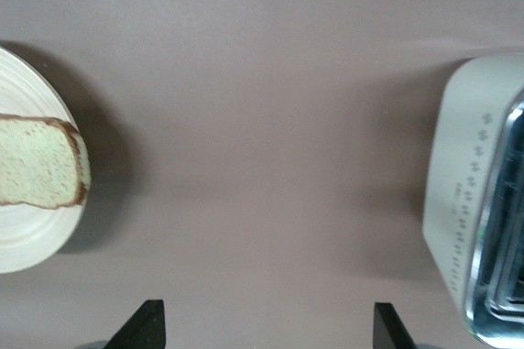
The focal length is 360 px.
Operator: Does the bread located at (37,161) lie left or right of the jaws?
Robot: Left.
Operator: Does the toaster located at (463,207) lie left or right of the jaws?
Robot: Right.
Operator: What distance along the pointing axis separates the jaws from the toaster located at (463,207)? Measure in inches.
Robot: 5.9 inches.
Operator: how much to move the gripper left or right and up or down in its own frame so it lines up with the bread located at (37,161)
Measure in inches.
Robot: Left by 12.5 inches, up by 2.0 inches.
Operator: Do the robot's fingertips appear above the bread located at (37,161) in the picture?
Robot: No.
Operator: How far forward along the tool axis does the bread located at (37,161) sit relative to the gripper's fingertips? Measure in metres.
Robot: 0.296 metres.
